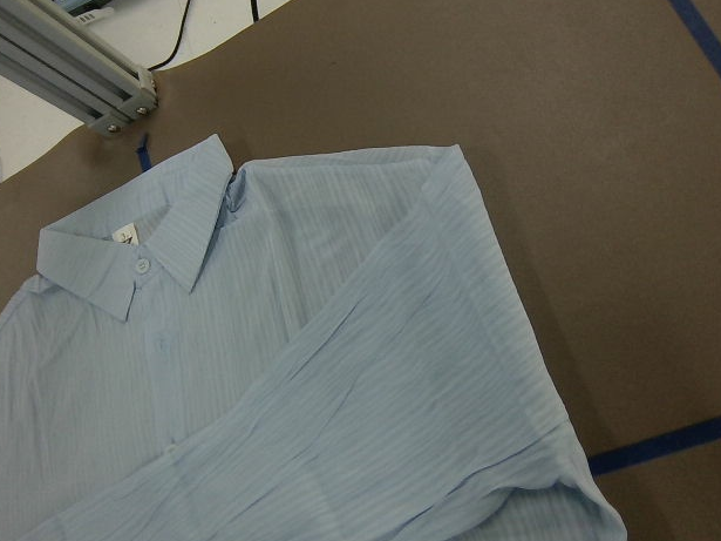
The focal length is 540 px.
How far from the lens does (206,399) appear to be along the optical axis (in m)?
0.388

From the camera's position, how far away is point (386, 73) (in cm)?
39.7

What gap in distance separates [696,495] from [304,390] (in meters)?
0.225

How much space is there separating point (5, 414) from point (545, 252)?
457mm

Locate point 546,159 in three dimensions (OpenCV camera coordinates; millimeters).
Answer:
(116, -69, 337)

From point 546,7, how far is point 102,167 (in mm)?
388

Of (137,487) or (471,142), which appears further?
(137,487)

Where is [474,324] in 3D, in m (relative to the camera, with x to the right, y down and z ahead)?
(0.068, 0.032, 0.322)

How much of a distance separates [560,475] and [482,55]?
10.58 inches

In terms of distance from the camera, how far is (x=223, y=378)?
0.387 meters

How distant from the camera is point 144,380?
414 millimetres

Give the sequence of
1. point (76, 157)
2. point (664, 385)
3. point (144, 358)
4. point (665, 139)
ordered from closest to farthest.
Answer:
point (664, 385) < point (665, 139) < point (144, 358) < point (76, 157)

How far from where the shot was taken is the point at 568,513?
0.283m

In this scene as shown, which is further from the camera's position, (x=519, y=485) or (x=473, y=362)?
(x=473, y=362)

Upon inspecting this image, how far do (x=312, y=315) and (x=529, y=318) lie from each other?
14.2 centimetres

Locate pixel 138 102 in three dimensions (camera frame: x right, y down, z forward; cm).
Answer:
(-18.9, -14.3, 46.0)

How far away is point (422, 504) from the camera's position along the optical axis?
0.309 metres

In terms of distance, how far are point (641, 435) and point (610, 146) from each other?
0.165 meters

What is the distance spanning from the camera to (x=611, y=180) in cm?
31.9

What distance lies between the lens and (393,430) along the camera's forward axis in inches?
12.97

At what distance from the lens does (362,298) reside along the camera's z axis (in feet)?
1.180

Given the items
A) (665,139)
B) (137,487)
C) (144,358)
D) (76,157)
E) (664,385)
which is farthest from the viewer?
(76,157)

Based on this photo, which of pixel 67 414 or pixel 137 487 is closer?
pixel 137 487
